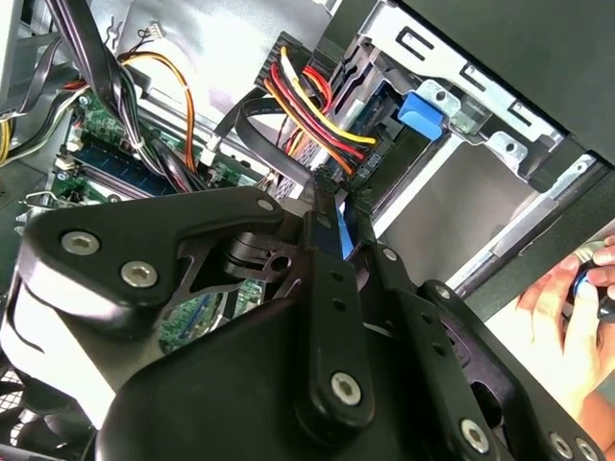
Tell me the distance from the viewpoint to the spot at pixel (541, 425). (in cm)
7.9 cm.
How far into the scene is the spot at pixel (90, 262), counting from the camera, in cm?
6.6 cm.
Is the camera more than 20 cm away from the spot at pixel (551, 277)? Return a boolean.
True
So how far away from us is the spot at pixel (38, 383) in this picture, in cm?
31.6 cm.
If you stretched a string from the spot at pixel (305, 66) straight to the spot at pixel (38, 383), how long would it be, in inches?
13.3 in.
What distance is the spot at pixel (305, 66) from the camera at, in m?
0.160 m.
